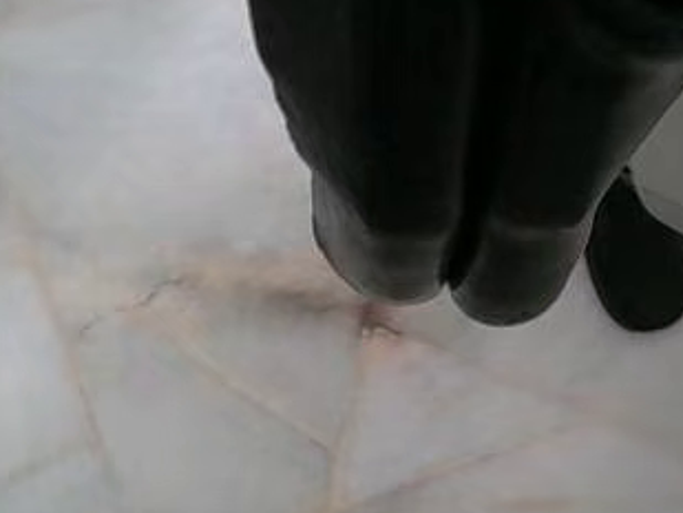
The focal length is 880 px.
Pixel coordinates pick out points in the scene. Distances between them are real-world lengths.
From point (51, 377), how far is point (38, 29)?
245 millimetres

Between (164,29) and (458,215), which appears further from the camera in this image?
(164,29)

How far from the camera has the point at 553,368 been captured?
592 mm

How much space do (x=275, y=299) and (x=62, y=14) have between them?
0.830 ft

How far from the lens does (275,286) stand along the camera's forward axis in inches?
24.54

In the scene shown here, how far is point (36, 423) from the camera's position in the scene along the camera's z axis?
628 mm

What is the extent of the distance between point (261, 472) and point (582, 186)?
1.832ft

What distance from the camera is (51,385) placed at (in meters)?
0.632

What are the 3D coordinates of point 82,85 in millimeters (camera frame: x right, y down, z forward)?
(-179, -118, 662)

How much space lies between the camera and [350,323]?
61.3 centimetres

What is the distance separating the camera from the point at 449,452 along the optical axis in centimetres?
59.1

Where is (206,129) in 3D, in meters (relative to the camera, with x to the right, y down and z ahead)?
(-0.092, -0.087, 0.645)

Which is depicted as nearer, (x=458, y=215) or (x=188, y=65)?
(x=458, y=215)

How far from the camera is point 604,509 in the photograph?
573mm

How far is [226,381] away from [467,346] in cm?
16.8

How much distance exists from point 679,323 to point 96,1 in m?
0.466

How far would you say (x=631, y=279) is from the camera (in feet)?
1.899

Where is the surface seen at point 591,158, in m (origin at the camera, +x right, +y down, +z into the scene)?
(0.020, -0.008, 0.070)

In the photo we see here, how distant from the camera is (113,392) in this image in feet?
2.052
